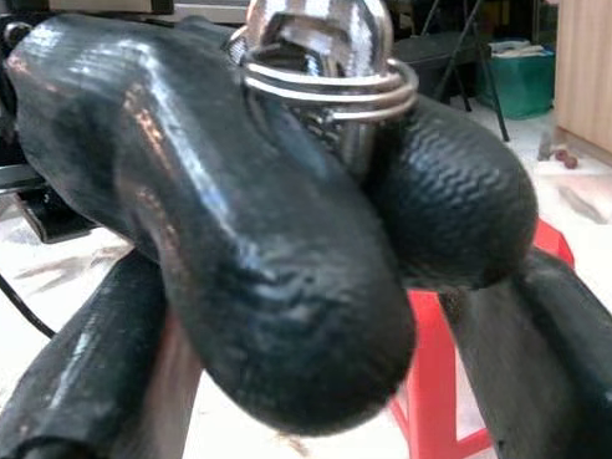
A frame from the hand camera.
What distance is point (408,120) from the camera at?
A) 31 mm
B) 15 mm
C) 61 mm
C)
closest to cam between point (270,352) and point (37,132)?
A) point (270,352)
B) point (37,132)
A)
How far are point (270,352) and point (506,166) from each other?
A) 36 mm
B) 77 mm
A)
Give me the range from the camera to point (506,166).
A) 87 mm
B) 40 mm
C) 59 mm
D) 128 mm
C)
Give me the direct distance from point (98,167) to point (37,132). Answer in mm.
13 mm
